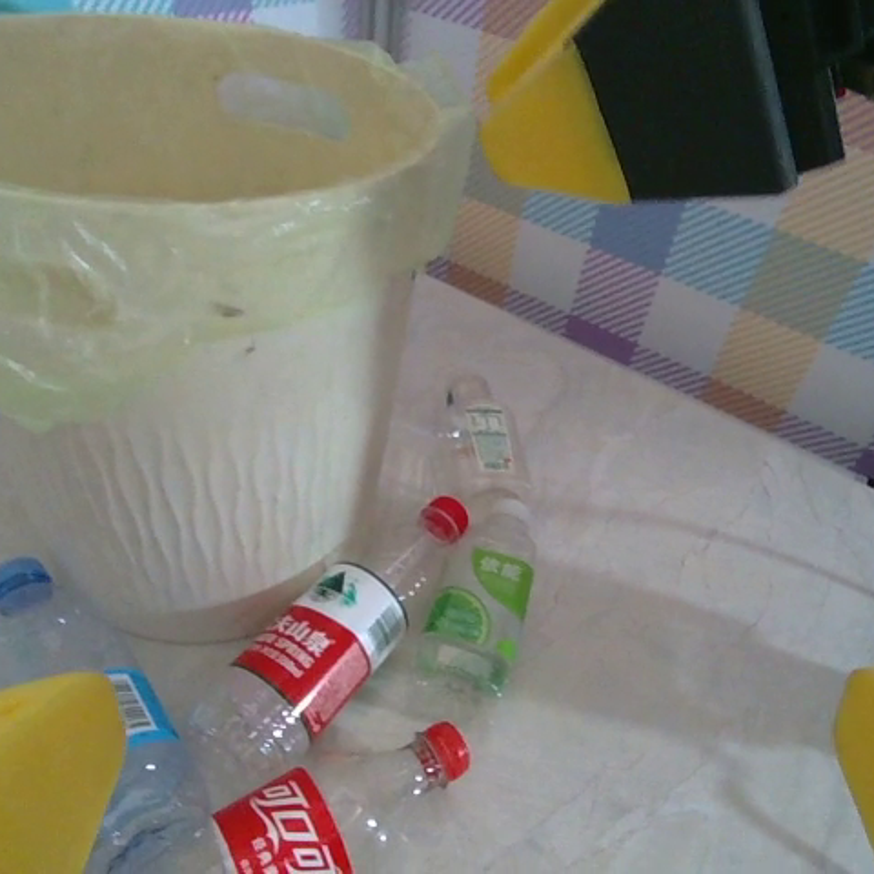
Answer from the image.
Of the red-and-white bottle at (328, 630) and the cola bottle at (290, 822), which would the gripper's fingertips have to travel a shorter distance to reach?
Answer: The cola bottle
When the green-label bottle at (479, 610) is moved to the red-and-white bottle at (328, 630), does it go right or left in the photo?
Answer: Left
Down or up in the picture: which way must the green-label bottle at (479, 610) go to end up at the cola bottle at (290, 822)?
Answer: Down
